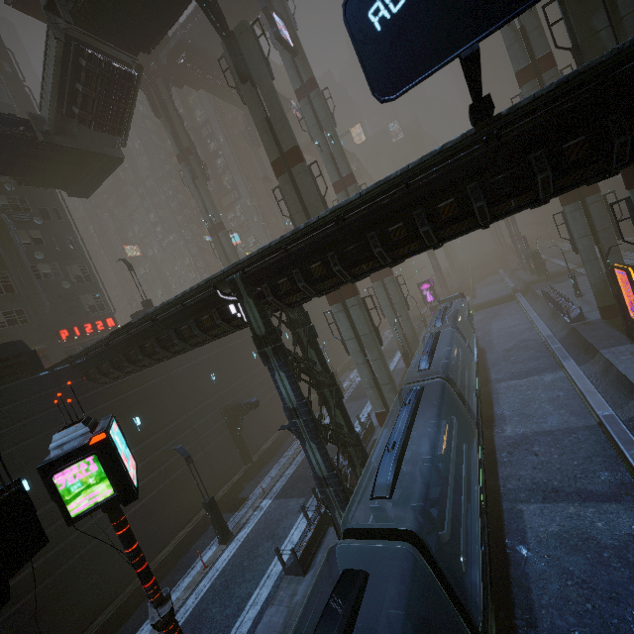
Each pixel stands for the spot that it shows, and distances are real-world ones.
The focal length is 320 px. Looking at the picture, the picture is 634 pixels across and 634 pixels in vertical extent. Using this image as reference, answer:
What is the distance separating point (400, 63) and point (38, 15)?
129 feet

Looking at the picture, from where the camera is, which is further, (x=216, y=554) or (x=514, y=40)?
(x=514, y=40)

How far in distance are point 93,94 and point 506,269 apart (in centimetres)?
7335

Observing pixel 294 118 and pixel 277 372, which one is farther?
pixel 294 118

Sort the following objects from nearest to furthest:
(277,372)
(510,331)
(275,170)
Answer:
1. (277,372)
2. (275,170)
3. (510,331)

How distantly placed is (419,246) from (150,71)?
137 ft

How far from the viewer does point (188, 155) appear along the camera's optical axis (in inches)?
1411

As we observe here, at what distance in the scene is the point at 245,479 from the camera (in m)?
22.6

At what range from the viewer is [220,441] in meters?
23.8

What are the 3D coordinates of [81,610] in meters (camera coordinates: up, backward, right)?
(-13.80, -14.90, -11.06)

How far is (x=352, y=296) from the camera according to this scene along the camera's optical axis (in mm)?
20391

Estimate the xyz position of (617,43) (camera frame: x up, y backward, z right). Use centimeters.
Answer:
(1130, -1308, 1240)

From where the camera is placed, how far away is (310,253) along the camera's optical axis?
9.71m

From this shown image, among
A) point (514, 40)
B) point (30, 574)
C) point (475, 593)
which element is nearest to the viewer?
point (475, 593)

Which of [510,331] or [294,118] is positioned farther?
[294,118]

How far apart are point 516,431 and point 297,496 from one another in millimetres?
12811

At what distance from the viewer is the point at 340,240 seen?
9281 mm

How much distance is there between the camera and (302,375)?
1385 inches

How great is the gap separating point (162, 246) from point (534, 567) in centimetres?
7391

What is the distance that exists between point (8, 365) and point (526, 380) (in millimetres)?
30925

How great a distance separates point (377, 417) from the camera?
21.7 metres

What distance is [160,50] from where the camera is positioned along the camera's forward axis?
33.8 meters

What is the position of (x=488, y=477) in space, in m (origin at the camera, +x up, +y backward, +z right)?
(-7.72, -15.21, 8.25)
